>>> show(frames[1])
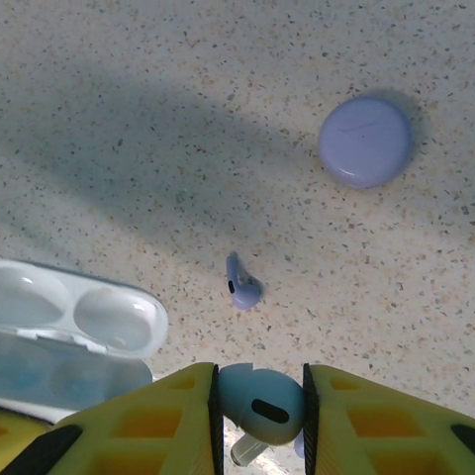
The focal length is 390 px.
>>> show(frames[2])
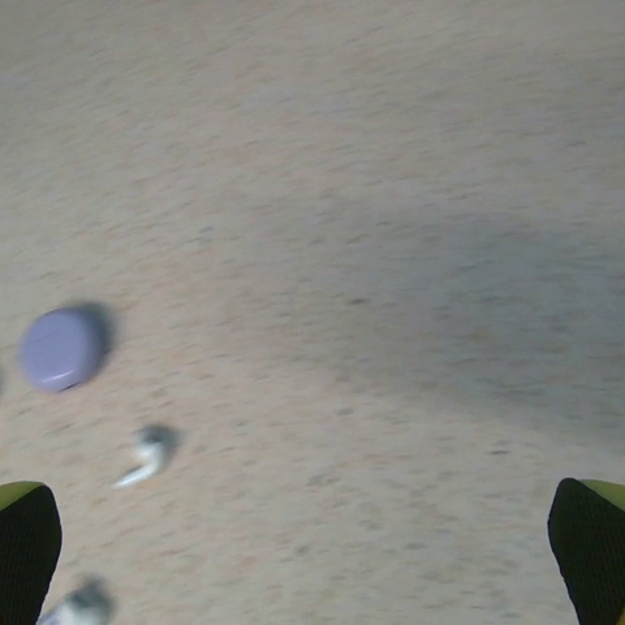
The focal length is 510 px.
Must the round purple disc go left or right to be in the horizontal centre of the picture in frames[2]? right
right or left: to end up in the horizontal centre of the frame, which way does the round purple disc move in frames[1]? left
